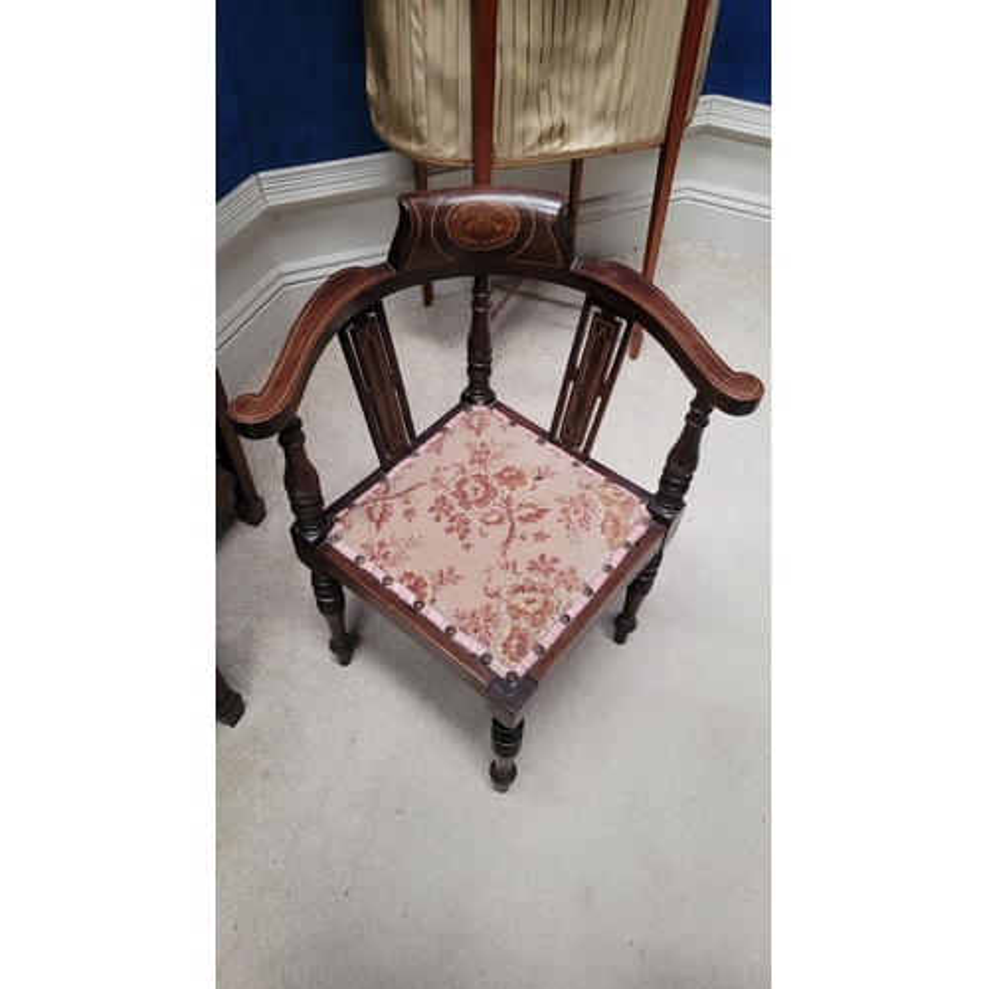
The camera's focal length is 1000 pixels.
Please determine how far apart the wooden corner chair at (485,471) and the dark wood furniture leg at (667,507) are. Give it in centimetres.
26.6
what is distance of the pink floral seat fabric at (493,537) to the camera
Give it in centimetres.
139.4
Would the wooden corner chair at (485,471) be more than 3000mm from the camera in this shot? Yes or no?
No
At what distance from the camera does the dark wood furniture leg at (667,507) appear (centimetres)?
141.4
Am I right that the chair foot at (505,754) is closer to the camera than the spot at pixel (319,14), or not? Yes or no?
Yes
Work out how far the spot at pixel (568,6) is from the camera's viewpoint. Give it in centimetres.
158.6
